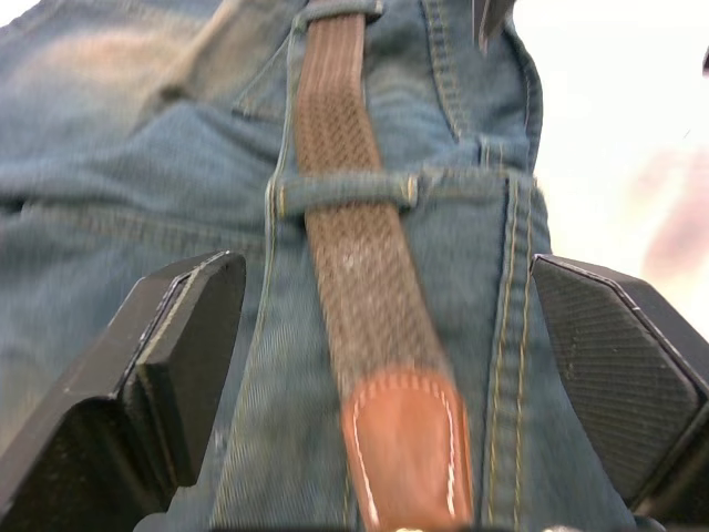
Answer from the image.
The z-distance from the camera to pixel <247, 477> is 11.4 cm.
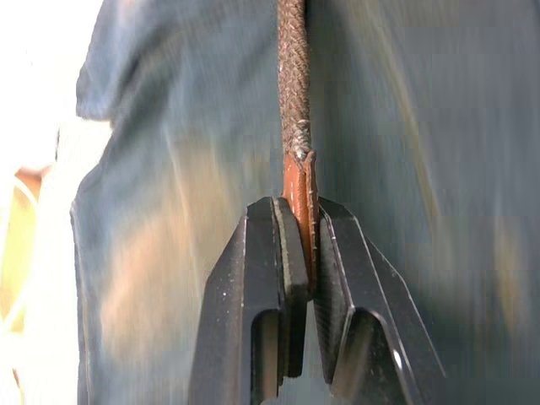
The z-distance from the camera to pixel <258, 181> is 13.6 cm.
